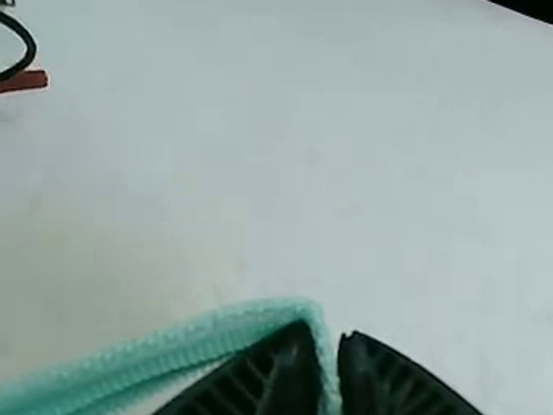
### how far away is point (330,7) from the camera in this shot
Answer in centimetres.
approximately 36.9 centimetres

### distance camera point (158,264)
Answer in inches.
approximately 12.4 inches

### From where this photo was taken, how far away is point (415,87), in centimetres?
approximately 35.0 centimetres

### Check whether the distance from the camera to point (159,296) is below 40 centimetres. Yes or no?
yes

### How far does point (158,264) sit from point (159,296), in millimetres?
approximately 14 millimetres

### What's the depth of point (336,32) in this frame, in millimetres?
approximately 363 millimetres

